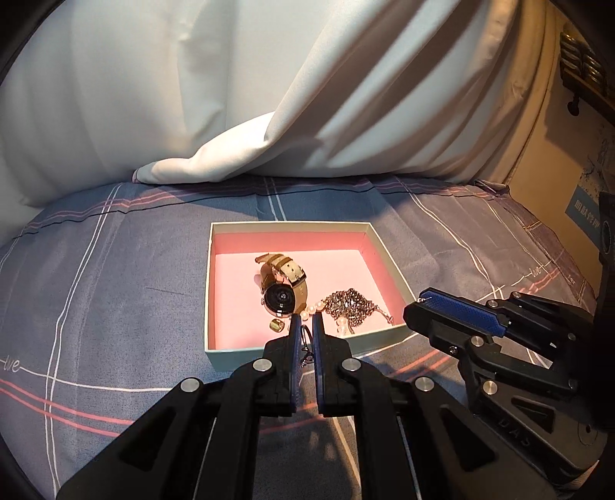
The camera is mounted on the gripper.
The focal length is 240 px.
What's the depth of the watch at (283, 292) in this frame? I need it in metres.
Around 0.243 m.
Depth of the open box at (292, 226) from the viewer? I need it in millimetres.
Around 271 mm.
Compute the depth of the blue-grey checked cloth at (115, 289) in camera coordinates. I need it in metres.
Around 0.209 m.
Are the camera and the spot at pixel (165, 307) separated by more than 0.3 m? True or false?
False.
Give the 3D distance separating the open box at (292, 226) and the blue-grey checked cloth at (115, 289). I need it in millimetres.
Around 230 mm.
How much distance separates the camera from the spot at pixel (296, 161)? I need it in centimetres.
Around 35.4 cm.
